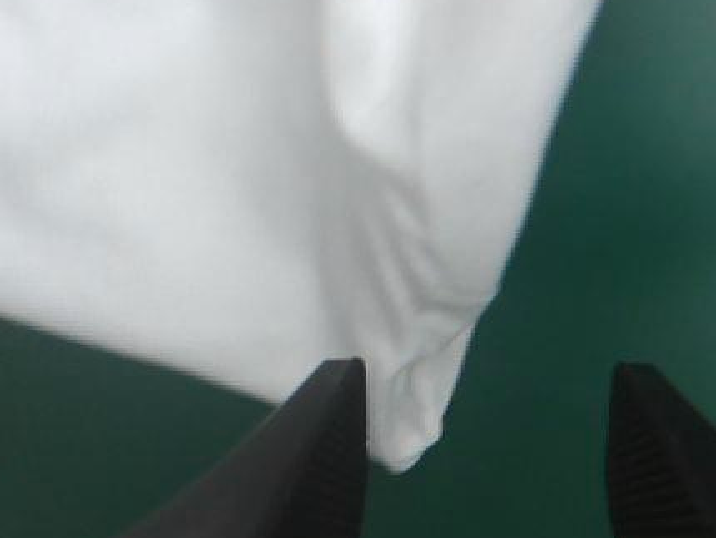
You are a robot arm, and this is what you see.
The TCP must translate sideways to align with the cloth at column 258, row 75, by 50 millimetres left.
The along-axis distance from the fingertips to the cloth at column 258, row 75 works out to 78 millimetres.
